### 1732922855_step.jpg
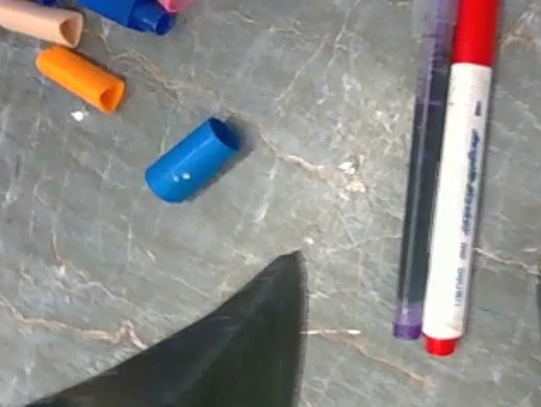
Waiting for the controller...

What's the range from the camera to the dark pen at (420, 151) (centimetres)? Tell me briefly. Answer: It's 22.9 cm away.
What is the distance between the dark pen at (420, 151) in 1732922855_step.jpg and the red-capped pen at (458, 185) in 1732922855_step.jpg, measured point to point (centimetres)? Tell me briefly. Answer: Close to 1.6 cm.
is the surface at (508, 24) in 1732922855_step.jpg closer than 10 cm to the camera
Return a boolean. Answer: false
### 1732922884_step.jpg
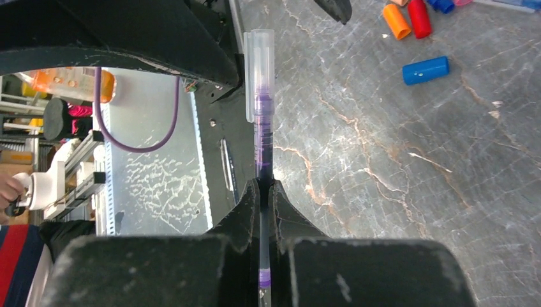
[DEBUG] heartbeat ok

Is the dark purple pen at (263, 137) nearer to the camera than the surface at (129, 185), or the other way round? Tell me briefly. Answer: The dark purple pen at (263, 137) is in front.
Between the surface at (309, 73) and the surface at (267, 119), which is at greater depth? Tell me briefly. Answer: The surface at (309, 73) is the farther one.
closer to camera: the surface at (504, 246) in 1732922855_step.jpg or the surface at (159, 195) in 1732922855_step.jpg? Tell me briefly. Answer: The surface at (504, 246) in 1732922855_step.jpg, I think.
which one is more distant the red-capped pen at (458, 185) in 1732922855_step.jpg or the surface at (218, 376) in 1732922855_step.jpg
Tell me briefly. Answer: The red-capped pen at (458, 185) in 1732922855_step.jpg is further.
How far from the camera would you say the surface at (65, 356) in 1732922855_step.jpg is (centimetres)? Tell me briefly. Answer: Estimated at 30.1 cm.
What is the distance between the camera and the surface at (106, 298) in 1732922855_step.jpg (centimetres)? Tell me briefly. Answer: Depth: 29.2 cm.
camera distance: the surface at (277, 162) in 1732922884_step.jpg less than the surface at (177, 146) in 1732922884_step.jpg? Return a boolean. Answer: true
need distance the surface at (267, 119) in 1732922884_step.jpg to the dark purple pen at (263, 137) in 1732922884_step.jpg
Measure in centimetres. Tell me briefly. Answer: About 1.0 cm apart.
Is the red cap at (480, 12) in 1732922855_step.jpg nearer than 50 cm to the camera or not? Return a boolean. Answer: true
